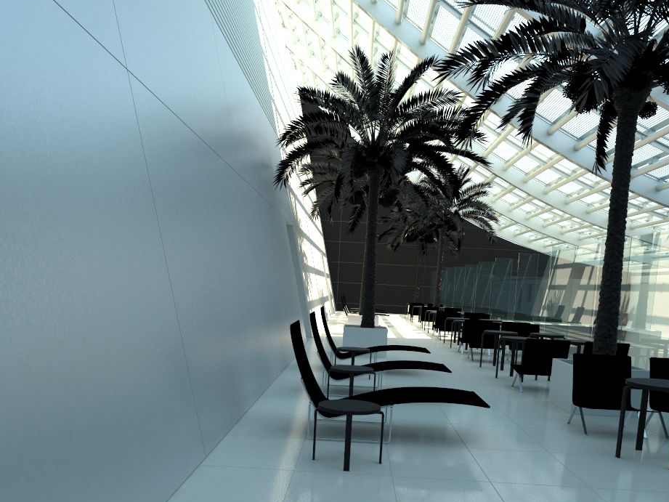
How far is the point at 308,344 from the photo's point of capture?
16.3 meters

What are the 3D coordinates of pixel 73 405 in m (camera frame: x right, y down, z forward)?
(-1.36, 0.79, 3.20)

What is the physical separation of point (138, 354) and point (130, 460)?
801 millimetres

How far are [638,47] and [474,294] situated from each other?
56.0 feet

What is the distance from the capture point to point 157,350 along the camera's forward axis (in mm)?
4714

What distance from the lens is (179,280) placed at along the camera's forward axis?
5.70 meters

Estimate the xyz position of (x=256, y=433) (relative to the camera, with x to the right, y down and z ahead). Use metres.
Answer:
(-0.81, 1.86, 6.32)

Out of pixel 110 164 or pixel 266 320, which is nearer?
pixel 110 164

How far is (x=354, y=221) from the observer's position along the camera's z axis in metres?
22.4

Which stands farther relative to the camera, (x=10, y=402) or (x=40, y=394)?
(x=40, y=394)

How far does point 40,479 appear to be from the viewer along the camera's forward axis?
2728 millimetres

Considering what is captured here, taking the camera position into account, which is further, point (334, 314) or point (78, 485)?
point (334, 314)

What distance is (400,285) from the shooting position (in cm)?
3923

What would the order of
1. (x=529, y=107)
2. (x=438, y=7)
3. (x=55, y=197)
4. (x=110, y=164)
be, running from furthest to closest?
(x=438, y=7) > (x=529, y=107) > (x=110, y=164) > (x=55, y=197)

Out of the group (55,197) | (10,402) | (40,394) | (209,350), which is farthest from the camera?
(209,350)

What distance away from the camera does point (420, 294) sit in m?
39.1

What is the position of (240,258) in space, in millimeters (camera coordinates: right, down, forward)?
(-1321, 111, 9076)

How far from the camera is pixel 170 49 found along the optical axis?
23.9 feet

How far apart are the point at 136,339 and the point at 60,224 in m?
1.05

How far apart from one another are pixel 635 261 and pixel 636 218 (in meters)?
16.8

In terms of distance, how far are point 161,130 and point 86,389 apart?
3.37 meters

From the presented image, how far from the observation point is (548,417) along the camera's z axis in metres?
7.96

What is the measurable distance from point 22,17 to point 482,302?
2017 centimetres
